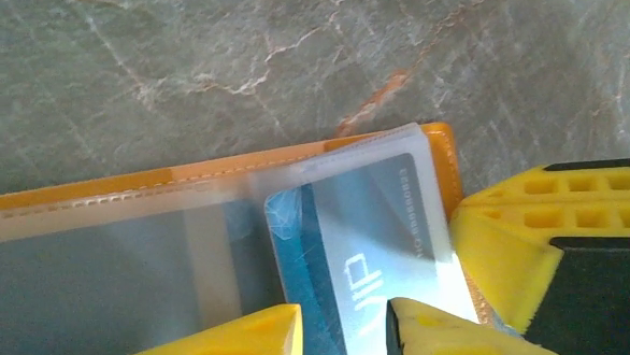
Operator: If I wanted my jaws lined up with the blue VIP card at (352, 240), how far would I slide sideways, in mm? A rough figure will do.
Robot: 2 right
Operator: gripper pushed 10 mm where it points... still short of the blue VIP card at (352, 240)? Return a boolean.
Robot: True
